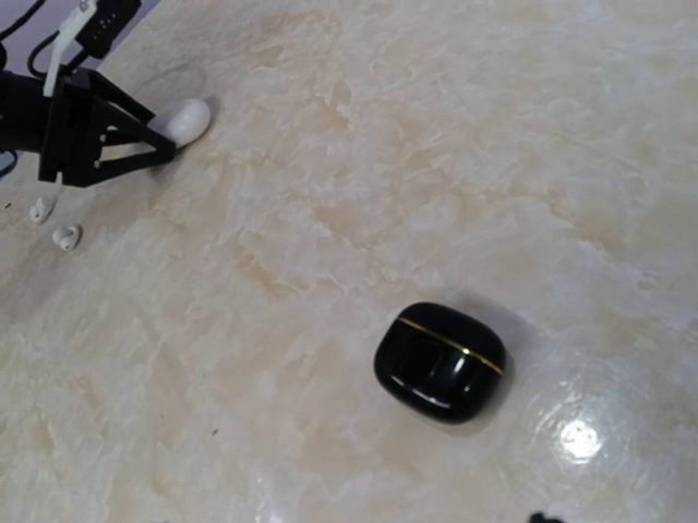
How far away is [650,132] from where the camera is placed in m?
0.243

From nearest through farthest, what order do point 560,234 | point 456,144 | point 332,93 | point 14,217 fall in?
point 560,234, point 456,144, point 332,93, point 14,217

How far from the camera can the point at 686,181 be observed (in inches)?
8.78

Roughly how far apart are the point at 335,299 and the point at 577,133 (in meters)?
0.150

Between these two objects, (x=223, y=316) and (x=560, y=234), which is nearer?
(x=560, y=234)

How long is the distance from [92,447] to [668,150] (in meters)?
0.365

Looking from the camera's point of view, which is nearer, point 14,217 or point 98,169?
point 98,169

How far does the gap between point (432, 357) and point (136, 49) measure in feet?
1.876

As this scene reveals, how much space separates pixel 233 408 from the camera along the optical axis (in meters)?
0.286

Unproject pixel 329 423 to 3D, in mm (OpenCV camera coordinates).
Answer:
(-6, 75, 254)

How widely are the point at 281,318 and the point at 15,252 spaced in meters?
0.375

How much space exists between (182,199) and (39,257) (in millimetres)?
188

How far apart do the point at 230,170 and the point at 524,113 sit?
207 millimetres

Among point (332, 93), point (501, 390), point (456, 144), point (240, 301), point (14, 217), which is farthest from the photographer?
point (14, 217)

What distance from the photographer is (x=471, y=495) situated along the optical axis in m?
0.207

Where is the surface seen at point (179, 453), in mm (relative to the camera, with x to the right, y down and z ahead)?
(-90, 105, 288)

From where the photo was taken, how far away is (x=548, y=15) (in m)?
0.313

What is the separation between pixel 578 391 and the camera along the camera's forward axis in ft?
0.676

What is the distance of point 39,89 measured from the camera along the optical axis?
0.368 meters

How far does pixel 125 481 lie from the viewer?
0.975 ft

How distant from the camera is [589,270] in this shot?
0.748ft

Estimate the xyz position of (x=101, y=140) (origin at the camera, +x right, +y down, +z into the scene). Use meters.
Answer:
(-0.181, -0.091, 0.393)
